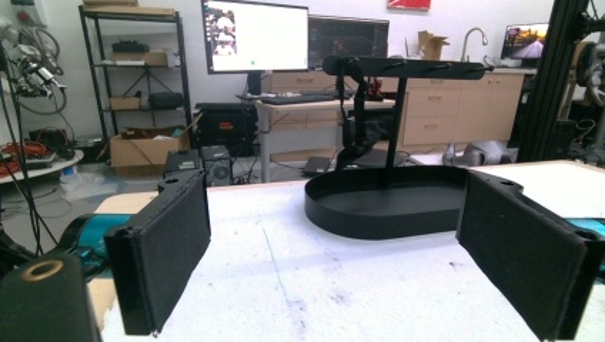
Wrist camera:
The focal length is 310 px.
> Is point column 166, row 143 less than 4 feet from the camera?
no
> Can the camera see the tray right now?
yes
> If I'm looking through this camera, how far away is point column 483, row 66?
1.5 feet
